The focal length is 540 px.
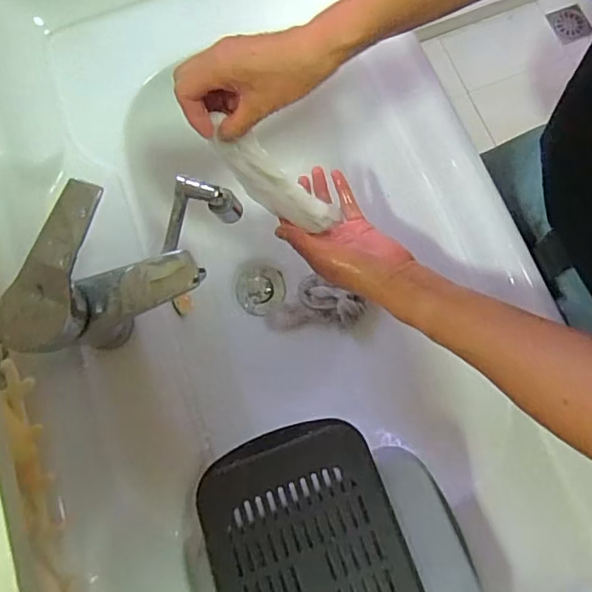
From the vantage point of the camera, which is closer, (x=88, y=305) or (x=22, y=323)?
(x=22, y=323)

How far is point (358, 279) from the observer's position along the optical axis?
49.4cm

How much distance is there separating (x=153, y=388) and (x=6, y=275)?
171 millimetres

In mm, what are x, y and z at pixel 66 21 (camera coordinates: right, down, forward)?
(-269, -319, 578)

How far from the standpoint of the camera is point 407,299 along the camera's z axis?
0.472 meters

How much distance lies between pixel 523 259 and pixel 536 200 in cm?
5.9

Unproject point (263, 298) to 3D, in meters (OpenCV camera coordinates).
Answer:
(-0.040, -0.001, 0.686)

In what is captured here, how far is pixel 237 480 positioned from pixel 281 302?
0.256m

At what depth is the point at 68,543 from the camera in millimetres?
468

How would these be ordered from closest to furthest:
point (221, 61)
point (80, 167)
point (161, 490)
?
point (221, 61) < point (161, 490) < point (80, 167)

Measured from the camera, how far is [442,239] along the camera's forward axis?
586mm

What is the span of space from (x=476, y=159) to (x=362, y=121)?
138mm

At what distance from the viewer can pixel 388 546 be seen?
18.16 inches

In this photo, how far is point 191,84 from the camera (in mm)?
389

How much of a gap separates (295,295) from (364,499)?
0.872 ft

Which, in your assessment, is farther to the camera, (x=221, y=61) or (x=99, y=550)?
(x=99, y=550)

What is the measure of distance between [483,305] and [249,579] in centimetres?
27.6

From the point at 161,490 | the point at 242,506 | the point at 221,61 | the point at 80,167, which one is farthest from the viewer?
the point at 80,167

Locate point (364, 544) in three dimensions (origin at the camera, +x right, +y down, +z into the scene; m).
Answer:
(0.052, 0.184, 0.462)

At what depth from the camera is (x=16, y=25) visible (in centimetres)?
56.3

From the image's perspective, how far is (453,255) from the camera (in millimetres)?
580

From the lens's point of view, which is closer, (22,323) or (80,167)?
(22,323)

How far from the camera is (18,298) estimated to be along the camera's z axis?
1.255 feet
